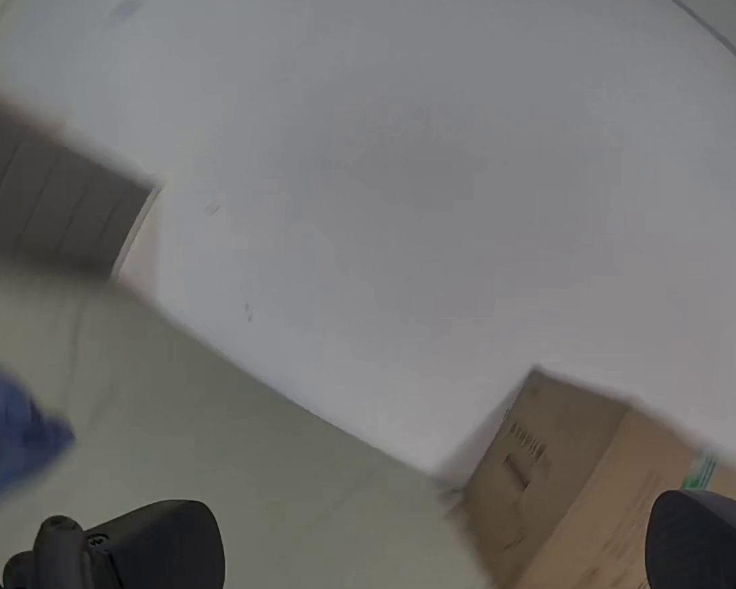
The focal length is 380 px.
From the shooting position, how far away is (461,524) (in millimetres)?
874

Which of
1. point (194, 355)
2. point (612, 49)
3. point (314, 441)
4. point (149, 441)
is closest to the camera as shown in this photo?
point (149, 441)

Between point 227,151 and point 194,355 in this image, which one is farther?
point 227,151

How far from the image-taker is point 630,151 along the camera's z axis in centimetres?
118.8

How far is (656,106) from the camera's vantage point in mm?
1188

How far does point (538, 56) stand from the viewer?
1272 millimetres

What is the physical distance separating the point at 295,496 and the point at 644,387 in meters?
1.212

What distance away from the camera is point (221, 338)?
128.1 cm

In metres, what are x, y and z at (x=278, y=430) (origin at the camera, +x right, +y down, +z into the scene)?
(-0.244, 0.352, 0.958)

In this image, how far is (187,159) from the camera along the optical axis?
4.474ft

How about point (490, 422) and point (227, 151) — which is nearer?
point (490, 422)

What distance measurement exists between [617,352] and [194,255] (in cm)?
155.5

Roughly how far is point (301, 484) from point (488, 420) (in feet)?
2.273

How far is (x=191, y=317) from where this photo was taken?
1.300 m

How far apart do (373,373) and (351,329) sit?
0.161 m

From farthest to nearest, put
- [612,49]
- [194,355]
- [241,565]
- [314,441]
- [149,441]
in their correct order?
[612,49]
[194,355]
[314,441]
[149,441]
[241,565]

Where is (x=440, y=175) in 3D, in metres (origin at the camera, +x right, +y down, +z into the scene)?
(0.240, -0.412, 1.261)

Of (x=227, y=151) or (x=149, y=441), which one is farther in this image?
(x=227, y=151)

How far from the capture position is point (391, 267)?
1.249 metres

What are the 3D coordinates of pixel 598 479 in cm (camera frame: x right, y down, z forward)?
(41.5, 34.2, 55.7)

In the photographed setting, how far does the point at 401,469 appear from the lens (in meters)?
1.096

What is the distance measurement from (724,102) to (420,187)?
1623 millimetres

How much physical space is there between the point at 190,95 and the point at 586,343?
1.835m
